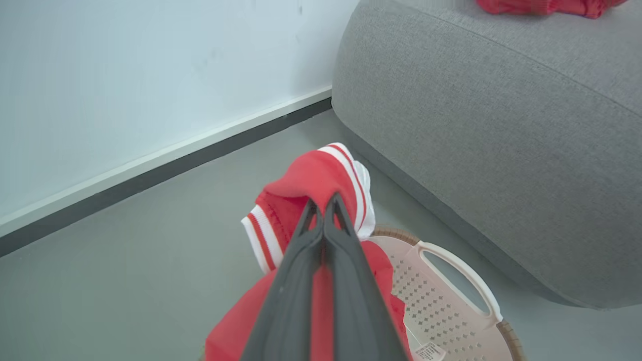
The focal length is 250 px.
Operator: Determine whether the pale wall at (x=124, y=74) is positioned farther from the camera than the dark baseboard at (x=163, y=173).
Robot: no
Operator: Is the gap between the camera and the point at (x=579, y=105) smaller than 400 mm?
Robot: yes
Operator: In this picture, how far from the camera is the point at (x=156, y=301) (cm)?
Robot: It's roughly 35.9 cm from the lens.
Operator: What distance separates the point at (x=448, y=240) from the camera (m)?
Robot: 0.456 m, roughly.
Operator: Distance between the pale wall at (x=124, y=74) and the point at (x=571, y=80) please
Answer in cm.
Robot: I get 56.3 cm.
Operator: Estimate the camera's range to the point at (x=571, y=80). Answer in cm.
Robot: About 24.3 cm.
